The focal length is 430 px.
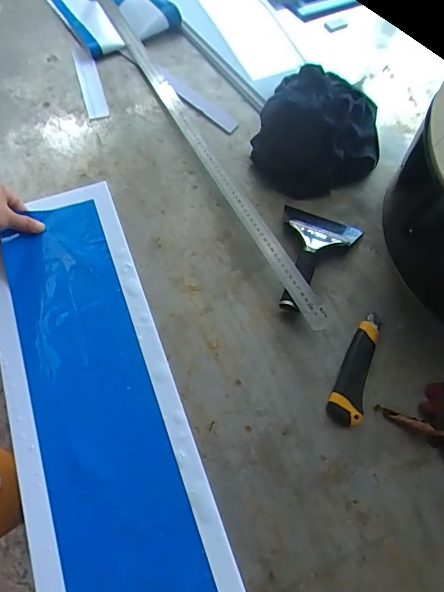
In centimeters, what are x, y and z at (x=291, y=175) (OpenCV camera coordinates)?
(11.2, -19.3, 68.9)

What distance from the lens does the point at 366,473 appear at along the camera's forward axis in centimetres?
50.0

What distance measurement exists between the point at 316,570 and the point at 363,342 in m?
0.270

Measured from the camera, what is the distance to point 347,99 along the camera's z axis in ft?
2.219

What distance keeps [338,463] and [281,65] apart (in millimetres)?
1729

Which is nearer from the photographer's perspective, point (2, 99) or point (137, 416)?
point (137, 416)

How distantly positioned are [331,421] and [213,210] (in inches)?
14.06

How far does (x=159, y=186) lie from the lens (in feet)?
2.271

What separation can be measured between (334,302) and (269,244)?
0.400 ft

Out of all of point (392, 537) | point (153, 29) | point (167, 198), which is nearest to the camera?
point (392, 537)

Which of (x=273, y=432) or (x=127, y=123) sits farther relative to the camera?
(x=127, y=123)

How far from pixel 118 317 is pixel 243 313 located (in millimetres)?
170

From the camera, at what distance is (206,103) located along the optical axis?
0.791 m

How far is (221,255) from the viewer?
25.02 inches

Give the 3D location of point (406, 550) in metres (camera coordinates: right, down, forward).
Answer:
(0.200, 0.275, 0.463)

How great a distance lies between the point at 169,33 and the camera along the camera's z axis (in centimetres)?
83.0

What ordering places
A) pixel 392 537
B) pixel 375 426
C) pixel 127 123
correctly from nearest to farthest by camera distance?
pixel 392 537, pixel 375 426, pixel 127 123

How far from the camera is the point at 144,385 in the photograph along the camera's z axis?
527 millimetres

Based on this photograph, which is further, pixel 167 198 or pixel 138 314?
pixel 167 198

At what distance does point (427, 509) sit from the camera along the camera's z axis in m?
0.481

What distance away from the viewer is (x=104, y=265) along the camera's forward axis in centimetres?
60.7

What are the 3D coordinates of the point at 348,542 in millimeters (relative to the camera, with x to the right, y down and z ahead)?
(137, 269, 467)

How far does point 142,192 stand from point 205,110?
0.215 metres
